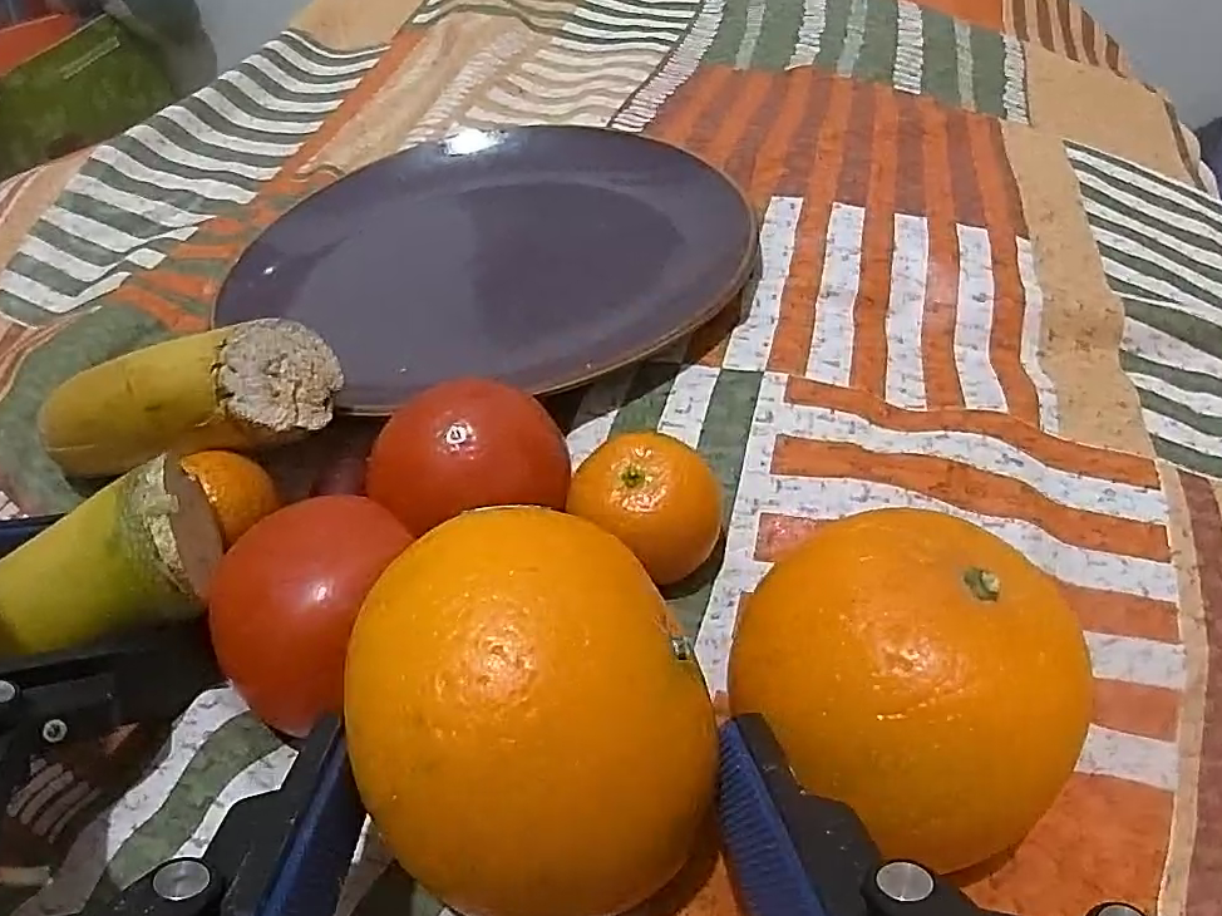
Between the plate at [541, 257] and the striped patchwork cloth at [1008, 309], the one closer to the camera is the striped patchwork cloth.
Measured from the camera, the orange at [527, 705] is 8.9 centimetres away.
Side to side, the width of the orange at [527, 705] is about 4.7 centimetres.
